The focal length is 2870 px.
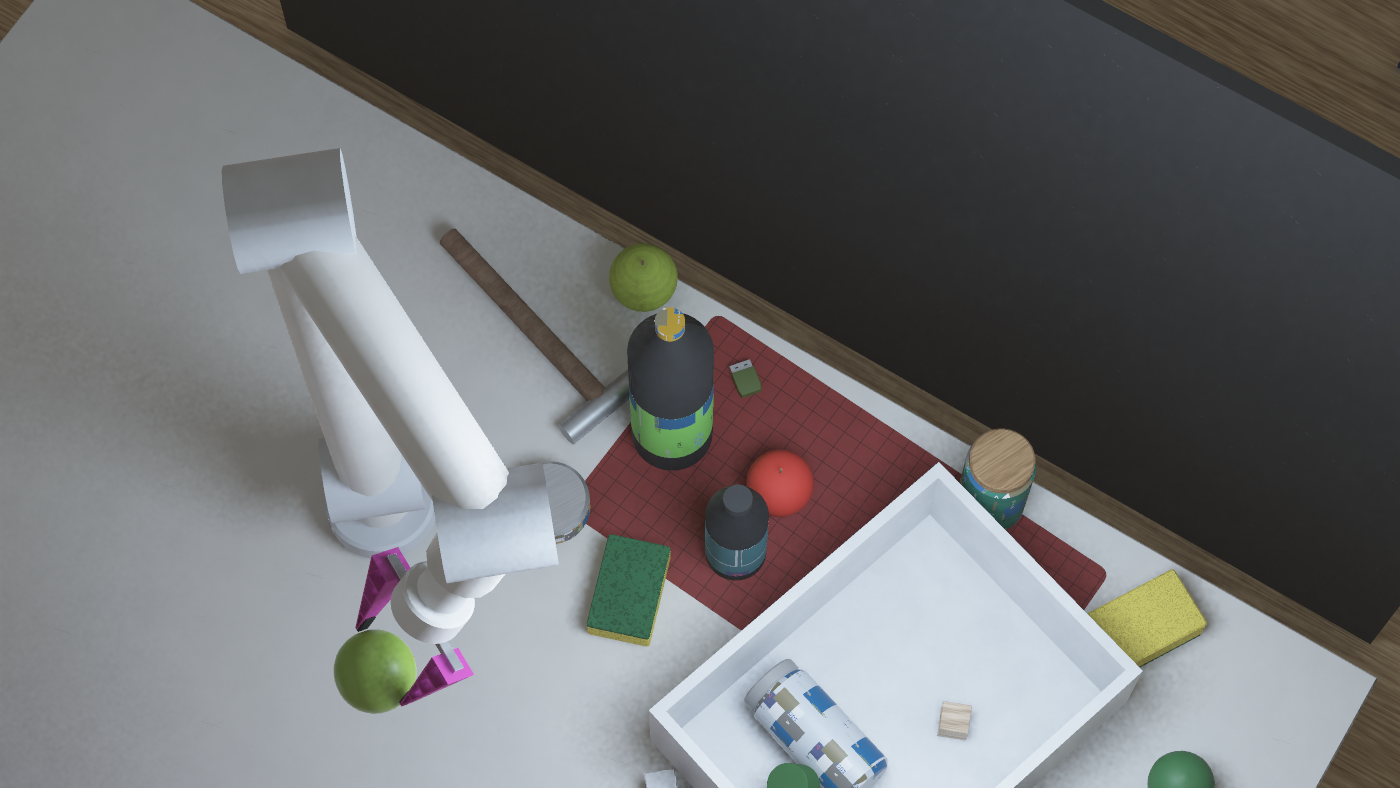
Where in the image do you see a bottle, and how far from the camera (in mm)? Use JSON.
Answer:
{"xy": [671, 389], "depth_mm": 2882}

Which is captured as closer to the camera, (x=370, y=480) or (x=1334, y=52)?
(x=370, y=480)

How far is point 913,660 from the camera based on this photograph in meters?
3.02

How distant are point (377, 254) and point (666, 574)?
19.49 inches

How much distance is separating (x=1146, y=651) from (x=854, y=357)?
0.97m

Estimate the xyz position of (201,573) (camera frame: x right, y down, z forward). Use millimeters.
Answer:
(-531, 191, 3057)

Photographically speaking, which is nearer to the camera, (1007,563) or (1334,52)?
(1007,563)

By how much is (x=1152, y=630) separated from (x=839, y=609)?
12.92 inches

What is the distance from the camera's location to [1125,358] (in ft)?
11.16

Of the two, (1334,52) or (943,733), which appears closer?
(943,733)

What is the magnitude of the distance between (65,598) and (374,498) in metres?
0.37

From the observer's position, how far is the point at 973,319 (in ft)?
11.66

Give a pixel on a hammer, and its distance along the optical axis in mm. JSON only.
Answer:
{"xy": [544, 342], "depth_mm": 3129}

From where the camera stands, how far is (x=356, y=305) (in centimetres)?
237.0

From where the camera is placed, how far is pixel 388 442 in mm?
2852

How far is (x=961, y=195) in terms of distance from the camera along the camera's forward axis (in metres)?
3.28

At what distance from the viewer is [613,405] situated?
10.189ft

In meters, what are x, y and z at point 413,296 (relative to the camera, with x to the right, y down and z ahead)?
(-0.317, -0.108, 3.175)

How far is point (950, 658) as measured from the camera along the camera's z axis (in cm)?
302.1
